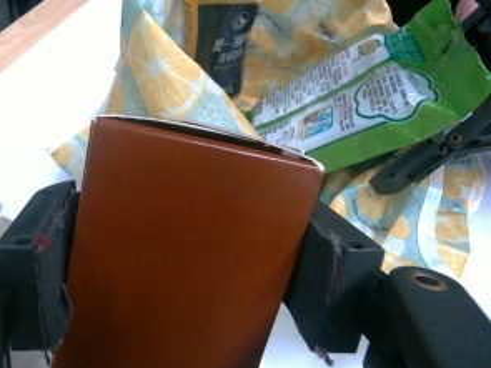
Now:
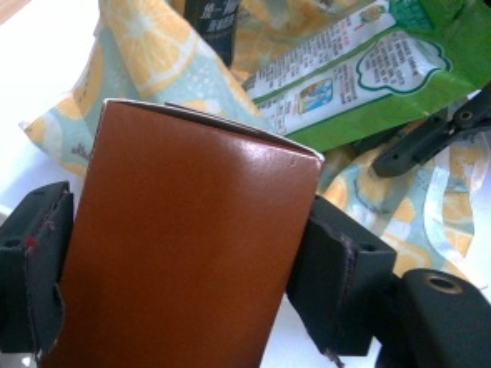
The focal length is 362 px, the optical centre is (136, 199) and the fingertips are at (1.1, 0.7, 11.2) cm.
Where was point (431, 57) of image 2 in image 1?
[422, 88]
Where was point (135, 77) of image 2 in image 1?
[152, 110]
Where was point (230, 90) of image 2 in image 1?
[236, 122]
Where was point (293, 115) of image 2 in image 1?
[297, 140]
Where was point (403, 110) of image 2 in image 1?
[397, 136]
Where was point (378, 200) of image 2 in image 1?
[377, 218]
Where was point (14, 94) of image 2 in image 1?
[37, 118]
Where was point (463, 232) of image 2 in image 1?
[460, 251]
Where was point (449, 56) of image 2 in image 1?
[438, 87]
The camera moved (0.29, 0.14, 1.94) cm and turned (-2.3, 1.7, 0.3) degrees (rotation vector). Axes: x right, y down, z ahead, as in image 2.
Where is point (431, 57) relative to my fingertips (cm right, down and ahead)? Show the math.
In image 1: (422, 88)
Lens distortion: small
Corrected for the turn = (422, 88) rotated by (2.3, -1.7, -0.3) degrees = (408, 73)
Shift in x = 408 - 431 = -23 px
Pixels from centre = 408 - 136 = 272 px
Depth = (focal length × move right - pixels from centre × move ahead) / shift = (362 × 0.29 - 272 × 1.94) / (-23) = (104.98 - 527.68) / (-23) = -422.7 / (-23) = 18.4 cm
Right of the camera ≈ 15.2 cm
Down from the camera ≈ -7.3 cm
Offset = (right, down, depth) - fingertips = (15.2, -7.3, 18.4) - (1.1, 0.7, 11.2) = (14.1, -8.0, 7.2) cm
Would the fingertips close on that exact spot? no
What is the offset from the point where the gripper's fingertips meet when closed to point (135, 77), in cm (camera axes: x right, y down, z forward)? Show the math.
In image 1: (152, 110)
Lens distortion: small
Corrected for the turn = (152, 110) rotated by (2.3, -1.7, -0.3) degrees = (141, 94)
Shift in y = 94 - 77 = 17 px
Pixels from centre = 94 - 199 = -105 px
Depth = (focal length × move down - pixels from centre × move ahead) / shift = (362 × 0.14 - (-105) × 1.94) / 17 = (50.68 - (-203.7)) / 17 = 254.38 / 17 = 15.0 cm
Right of the camera = (x - centre x) × depth / focal length = (135 - 136) × 15.0 / 362 = 0.0 cm
Down from the camera = (y - centre y) × depth / focal length = (77 - 199) × 15.0 / 362 = -5.1 cm
Offset = (right, down, depth) - fingertips = (0.0, -5.1, 15.0) - (1.1, 0.7, 11.2) = (-1.1, -5.8, 3.8) cm
Would the fingertips close on that exact spot? no
